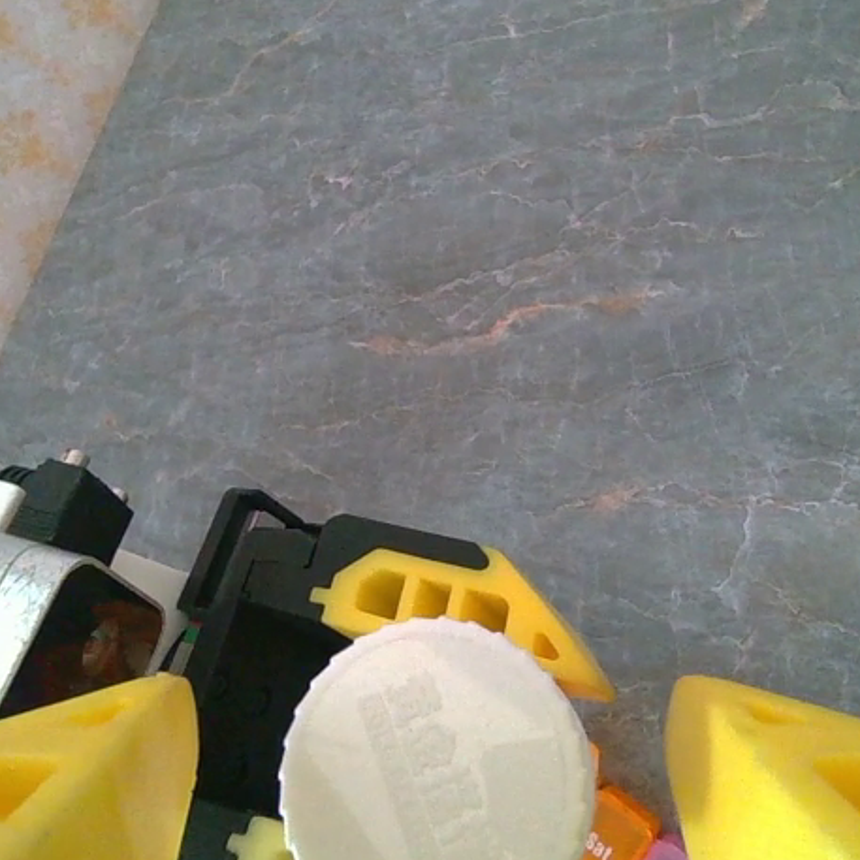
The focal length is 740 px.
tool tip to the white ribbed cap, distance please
approximately 8 millimeters
